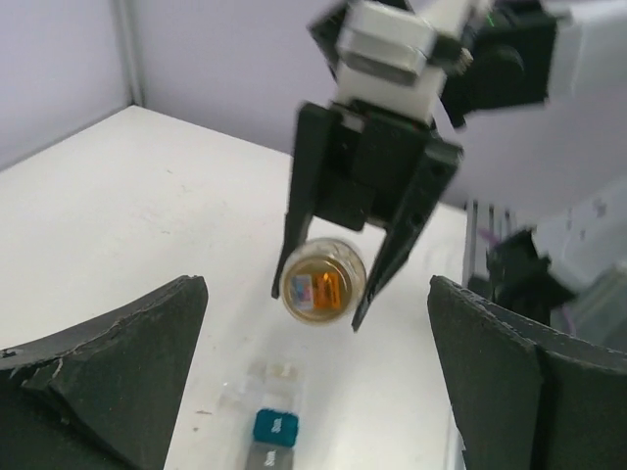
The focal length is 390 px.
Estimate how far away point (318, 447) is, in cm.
36.0
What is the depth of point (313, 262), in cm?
20.0
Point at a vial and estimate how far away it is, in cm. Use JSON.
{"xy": [323, 279], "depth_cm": 19.8}
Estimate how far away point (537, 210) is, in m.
0.692
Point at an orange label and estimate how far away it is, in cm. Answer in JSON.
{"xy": [327, 298], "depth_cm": 20.0}
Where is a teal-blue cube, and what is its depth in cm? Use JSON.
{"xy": [275, 426], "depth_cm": 34.6}
